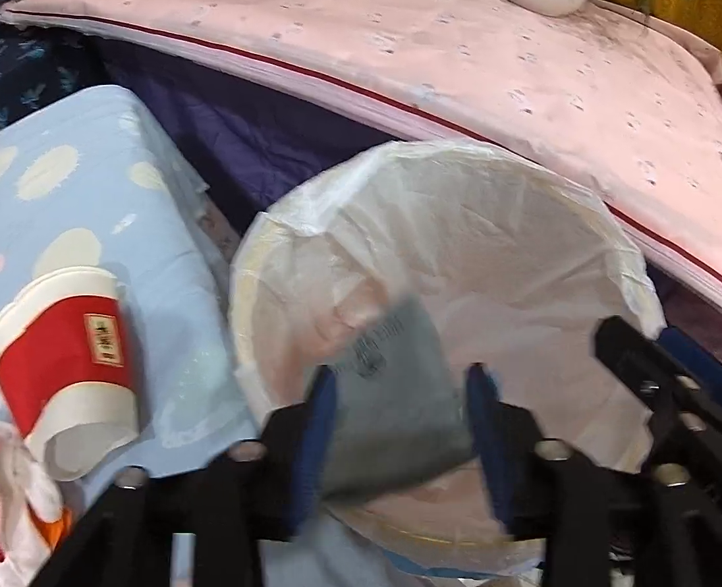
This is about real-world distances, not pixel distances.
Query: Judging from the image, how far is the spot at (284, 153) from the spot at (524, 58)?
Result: The Euclidean distance from the spot at (284, 153) to the spot at (524, 58) measures 15.2in.
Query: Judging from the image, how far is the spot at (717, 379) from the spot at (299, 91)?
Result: The Euclidean distance from the spot at (717, 379) to the spot at (299, 91) measures 13.2in.
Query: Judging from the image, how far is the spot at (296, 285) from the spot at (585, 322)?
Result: The Euclidean distance from the spot at (296, 285) to the spot at (585, 322) measures 8.2in.
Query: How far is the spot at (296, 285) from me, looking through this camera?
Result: The range from the camera to the spot at (296, 285) is 9.6in.
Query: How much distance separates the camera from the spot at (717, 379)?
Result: Seen from the camera, the spot at (717, 379) lies at a depth of 4.5in.
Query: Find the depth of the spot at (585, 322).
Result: From where the picture was taken, the spot at (585, 322) is about 10.5in away.
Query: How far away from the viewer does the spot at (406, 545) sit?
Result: In this image, the depth of the spot at (406, 545) is roughly 5.5in.
